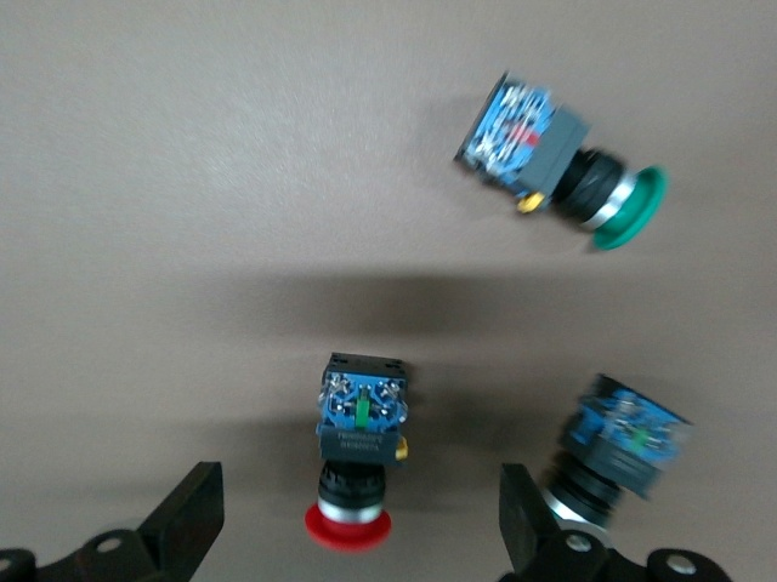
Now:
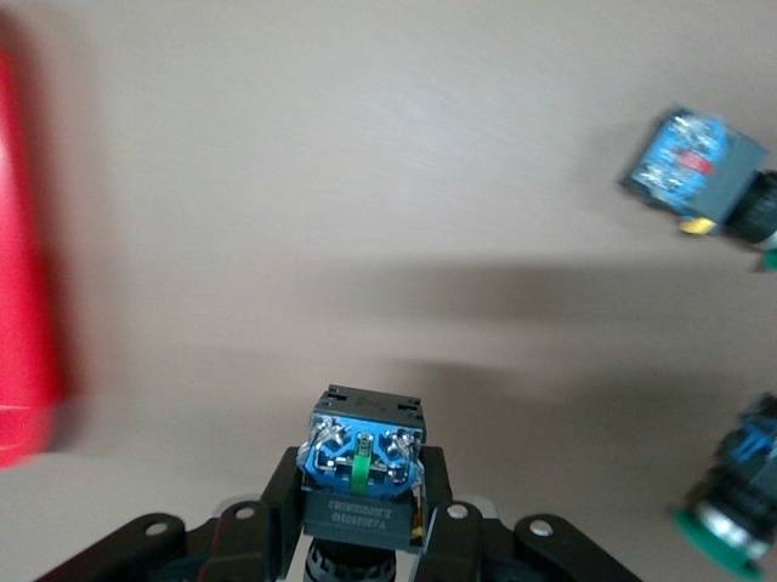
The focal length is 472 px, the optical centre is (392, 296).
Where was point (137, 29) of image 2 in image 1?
out of view
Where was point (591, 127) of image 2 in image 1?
[424, 97]
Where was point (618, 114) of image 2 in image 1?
[450, 84]
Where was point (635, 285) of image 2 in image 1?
[475, 268]
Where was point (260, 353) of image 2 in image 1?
[40, 364]
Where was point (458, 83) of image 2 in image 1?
[275, 37]
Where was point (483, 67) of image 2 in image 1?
[304, 21]
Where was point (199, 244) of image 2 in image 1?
out of view
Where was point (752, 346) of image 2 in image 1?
[586, 328]
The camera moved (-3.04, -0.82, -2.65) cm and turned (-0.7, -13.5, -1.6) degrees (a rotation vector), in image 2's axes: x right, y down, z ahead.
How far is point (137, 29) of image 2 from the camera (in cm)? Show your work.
Match in image 1: out of view, so can't triangulate
Depth by eye ≈ 24.1 cm
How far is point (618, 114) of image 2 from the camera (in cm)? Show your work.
Match in image 1: (450, 84)
Lens distortion: small
Corrected for the turn = (450, 84) rotated by (0.7, 13.5, 1.6) degrees = (576, 67)
Disparity in y = 67 − 114 = -47 px
Pixels from centre = 67 − 296 = -229 px
Depth = (focal length × move down − pixels from centre × move ahead) ÷ disparity = (472 × (-0.82) − (-229) × (-2.65)) ÷ (-47) = (-387.04 − 606.85) ÷ (-47) = -993.89 ÷ (-47) = 21.1 cm
